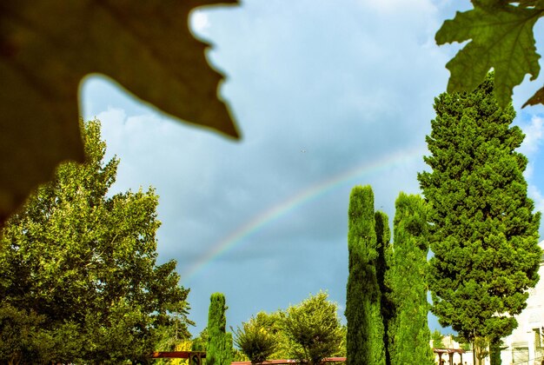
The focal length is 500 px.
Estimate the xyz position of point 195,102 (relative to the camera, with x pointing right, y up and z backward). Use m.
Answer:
(-0.03, 0.03, -0.21)

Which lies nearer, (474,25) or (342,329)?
(474,25)

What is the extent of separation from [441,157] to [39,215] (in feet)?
43.9

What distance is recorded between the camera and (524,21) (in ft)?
2.82

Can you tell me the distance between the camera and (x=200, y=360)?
46.2ft

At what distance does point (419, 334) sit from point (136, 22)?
14.7m

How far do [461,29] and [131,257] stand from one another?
54.6 feet

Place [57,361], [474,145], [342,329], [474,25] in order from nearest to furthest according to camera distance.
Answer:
[474,25], [57,361], [474,145], [342,329]

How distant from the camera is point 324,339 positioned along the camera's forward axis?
816 inches

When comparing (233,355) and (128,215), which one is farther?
(233,355)

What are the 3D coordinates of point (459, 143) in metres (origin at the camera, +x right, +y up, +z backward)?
(6.27, 1.29, -16.73)

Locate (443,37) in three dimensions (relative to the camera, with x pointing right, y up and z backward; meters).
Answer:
(0.30, 0.25, -0.87)

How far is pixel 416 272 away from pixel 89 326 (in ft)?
32.2

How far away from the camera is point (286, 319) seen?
21562 mm

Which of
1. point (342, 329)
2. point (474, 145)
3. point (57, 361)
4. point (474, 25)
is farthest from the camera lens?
point (342, 329)

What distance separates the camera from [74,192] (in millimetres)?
16516

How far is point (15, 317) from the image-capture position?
11.9 meters

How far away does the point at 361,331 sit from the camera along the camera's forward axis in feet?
42.5

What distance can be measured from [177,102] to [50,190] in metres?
17.8

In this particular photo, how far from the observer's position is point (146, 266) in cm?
1664

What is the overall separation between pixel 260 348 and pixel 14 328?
11.0 metres

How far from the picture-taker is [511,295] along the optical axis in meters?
15.3

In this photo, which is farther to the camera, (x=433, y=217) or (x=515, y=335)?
(x=515, y=335)
